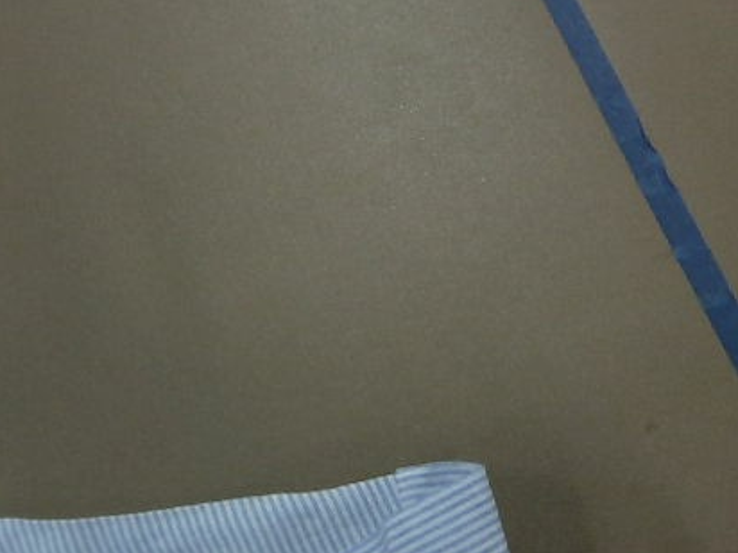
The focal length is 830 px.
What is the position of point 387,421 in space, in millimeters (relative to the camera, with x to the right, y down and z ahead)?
(5, 41, 233)

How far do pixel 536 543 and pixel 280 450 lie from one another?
73mm

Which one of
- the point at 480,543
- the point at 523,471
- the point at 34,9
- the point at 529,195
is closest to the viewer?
the point at 480,543

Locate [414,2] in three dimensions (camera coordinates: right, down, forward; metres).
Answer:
(0.015, -0.091, 0.275)

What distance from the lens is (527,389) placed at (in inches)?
9.21

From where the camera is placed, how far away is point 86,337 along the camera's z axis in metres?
0.244

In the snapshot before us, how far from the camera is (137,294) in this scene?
249 mm

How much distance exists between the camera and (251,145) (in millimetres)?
262

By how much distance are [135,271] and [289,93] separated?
2.96 inches

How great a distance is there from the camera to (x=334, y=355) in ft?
0.786

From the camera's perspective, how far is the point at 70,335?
244mm

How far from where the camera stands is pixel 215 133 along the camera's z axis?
10.41 inches

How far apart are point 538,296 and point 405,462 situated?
61 millimetres

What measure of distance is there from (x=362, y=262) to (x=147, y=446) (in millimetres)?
82

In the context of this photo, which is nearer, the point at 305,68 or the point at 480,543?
the point at 480,543

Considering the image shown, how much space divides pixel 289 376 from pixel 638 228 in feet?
0.367

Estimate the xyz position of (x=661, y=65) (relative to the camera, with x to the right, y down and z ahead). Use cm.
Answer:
(9.2, -6.7, 26.4)

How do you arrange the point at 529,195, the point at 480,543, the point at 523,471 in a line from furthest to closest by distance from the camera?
the point at 529,195, the point at 523,471, the point at 480,543

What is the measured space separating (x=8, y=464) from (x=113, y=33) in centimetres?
14.5

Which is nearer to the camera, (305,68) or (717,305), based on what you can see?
(717,305)

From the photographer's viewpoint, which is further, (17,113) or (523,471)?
(17,113)

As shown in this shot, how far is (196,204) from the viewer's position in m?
0.257

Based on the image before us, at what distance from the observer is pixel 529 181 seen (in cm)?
25.4
